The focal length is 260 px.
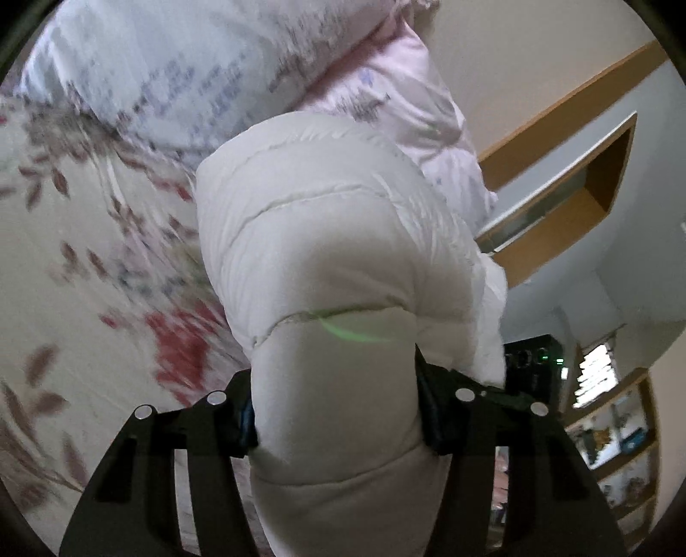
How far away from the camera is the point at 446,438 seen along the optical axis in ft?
0.22

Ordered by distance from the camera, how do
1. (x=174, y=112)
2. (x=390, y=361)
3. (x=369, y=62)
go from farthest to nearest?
(x=369, y=62), (x=174, y=112), (x=390, y=361)

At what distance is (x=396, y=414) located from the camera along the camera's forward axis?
0.08m

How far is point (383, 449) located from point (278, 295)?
0.07 meters

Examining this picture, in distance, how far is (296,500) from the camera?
6.6 cm

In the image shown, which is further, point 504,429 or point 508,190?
point 508,190

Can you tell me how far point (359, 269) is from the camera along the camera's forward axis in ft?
0.33

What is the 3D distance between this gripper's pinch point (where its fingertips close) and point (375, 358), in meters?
0.04

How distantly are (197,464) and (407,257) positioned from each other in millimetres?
111

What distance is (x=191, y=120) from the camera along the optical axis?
0.21 meters

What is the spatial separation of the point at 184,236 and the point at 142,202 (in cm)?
5.7

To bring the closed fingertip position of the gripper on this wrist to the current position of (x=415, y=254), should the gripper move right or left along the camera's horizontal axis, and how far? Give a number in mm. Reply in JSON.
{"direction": "right", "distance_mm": 35}

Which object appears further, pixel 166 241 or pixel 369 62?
pixel 369 62

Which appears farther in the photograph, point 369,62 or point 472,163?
point 472,163

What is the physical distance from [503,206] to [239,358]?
2.882 feet

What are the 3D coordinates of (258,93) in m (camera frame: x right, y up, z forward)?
(-0.089, 0.197, 0.220)

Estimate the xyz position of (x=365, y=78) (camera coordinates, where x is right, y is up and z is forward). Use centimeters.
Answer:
(3.1, 26.3, 27.2)

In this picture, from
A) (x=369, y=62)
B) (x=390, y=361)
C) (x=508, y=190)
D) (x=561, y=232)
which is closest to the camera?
(x=390, y=361)

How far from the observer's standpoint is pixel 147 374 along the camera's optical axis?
12.8 centimetres

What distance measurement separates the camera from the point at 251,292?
0.325 ft

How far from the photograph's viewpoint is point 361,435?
0.07m

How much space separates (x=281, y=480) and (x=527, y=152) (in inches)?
32.74

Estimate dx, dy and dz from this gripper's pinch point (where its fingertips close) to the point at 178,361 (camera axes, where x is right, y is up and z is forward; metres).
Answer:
(-0.116, -0.024, 0.023)

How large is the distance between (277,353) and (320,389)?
0.063 feet

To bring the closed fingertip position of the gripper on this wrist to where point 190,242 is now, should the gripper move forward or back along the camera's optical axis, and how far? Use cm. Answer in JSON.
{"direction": "forward", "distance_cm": 8.4}

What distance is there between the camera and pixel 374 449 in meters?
0.07

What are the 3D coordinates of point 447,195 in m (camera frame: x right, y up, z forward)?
(0.190, 0.148, 0.429)
